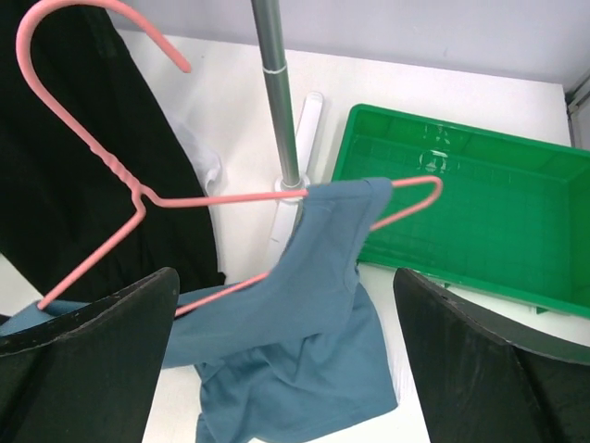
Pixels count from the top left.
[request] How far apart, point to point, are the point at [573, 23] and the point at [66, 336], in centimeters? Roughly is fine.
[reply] 76 centimeters
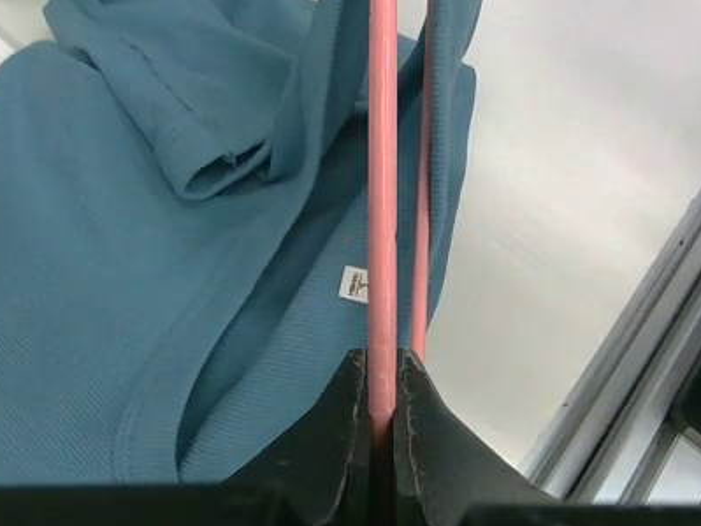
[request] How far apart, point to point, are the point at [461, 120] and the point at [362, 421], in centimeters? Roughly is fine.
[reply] 25 centimeters
